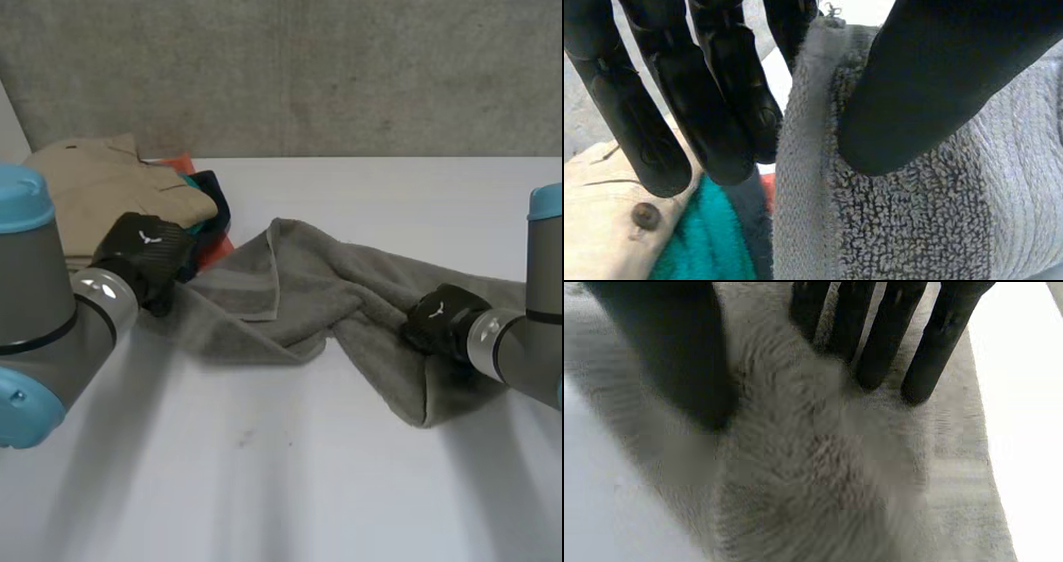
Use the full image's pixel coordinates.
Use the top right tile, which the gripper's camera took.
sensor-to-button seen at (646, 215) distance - 8.9 in
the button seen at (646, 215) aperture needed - 0.6 in
